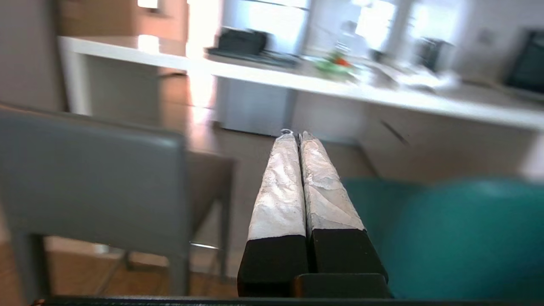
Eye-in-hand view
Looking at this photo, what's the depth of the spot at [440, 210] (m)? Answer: Approximately 0.394 metres
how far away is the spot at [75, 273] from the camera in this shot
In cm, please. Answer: Approximately 107.1 centimetres
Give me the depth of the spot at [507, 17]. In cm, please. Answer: Approximately 176.5 centimetres
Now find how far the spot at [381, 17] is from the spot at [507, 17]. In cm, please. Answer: Approximately 115.5 centimetres
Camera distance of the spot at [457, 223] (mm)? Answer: Approximately 389 millimetres
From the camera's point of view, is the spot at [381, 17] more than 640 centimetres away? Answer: No
